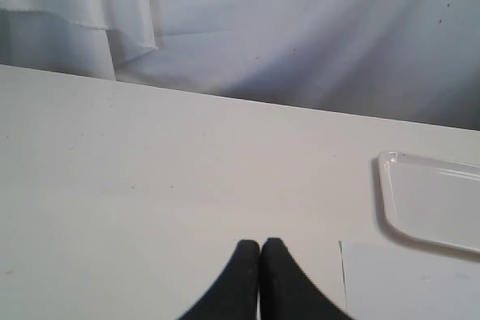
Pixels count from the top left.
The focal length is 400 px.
wrist-cam vertical offset from the tool axis to the paper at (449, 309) (inches; positive means up): -6.6
lateral correction for the paper: right
the paper distance along gripper axis (inches): 7.8
